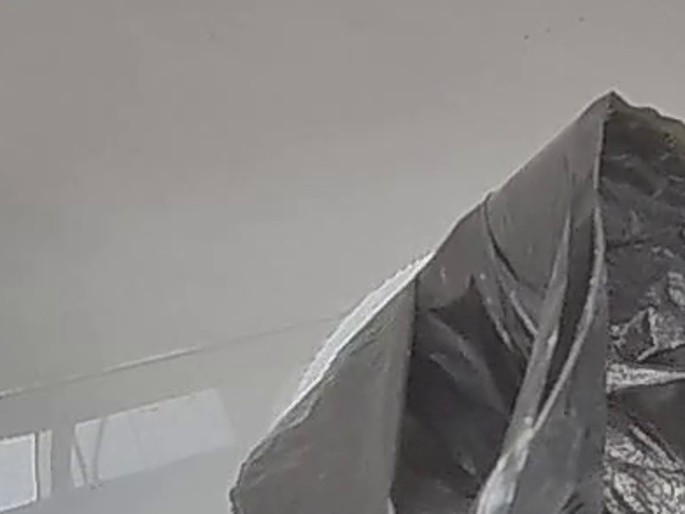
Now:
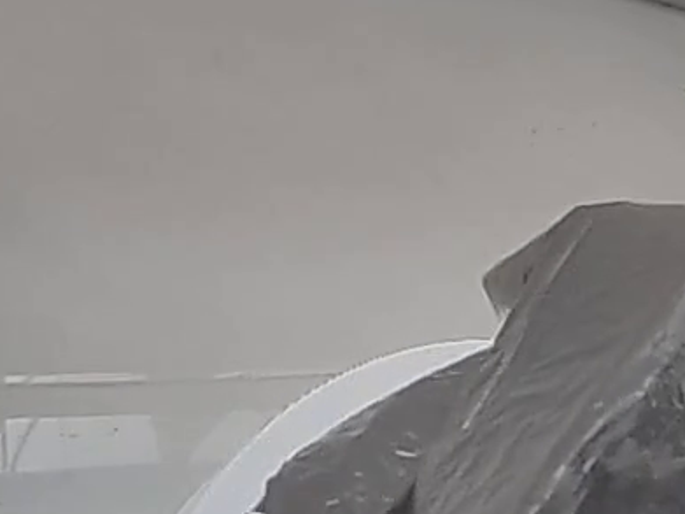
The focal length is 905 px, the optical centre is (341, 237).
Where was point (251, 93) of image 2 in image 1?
[248, 60]
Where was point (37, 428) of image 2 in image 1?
[110, 427]
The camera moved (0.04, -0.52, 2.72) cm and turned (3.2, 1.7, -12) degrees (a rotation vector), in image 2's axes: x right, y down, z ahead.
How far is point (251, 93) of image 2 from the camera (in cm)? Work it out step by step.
Same point in image 1: (248, 60)
Lens distortion: small
Corrected for the turn = (248, 60) rotated by (-3.2, -1.7, 12) degrees = (255, 93)
Disparity in x = 255 - 251 = 4 px, too small to triangulate
Depth ≈ 63.3 cm
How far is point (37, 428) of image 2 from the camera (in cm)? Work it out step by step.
Same point in image 1: (110, 427)
Lens distortion: too large to triangulate
Depth ≈ 43.2 cm
